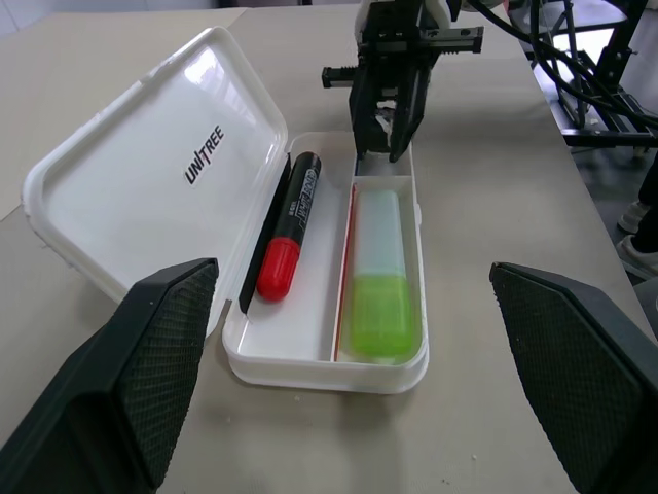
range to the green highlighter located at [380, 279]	19.7 centimetres.
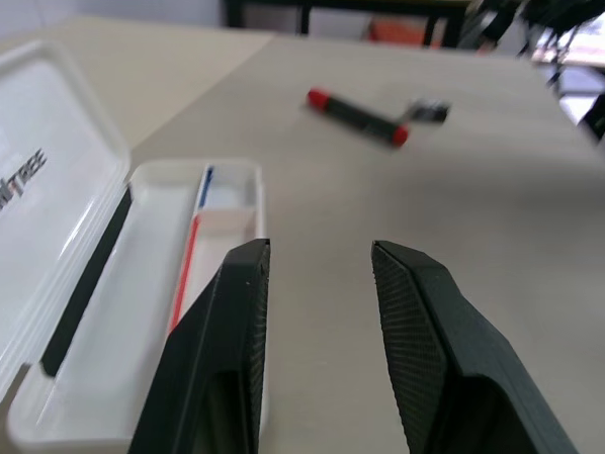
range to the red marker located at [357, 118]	37.5 centimetres.
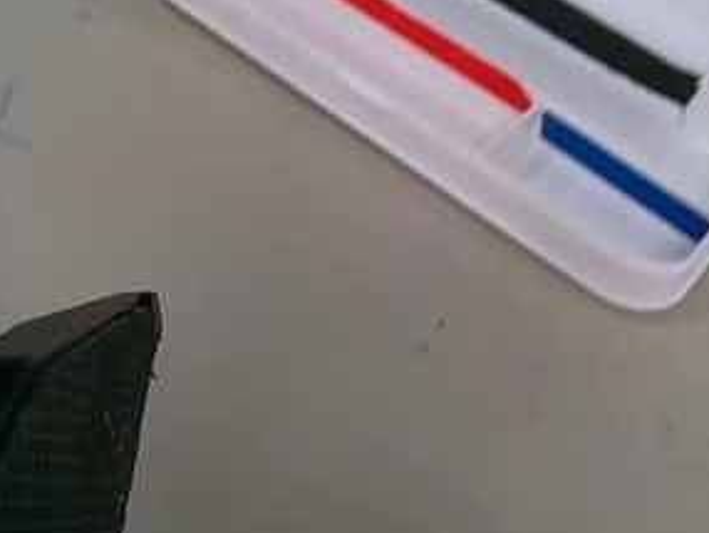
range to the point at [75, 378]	8.1 centimetres.
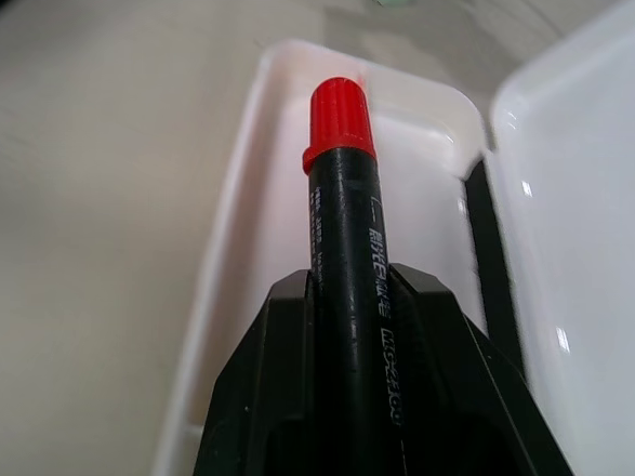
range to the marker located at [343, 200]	9.7 centimetres.
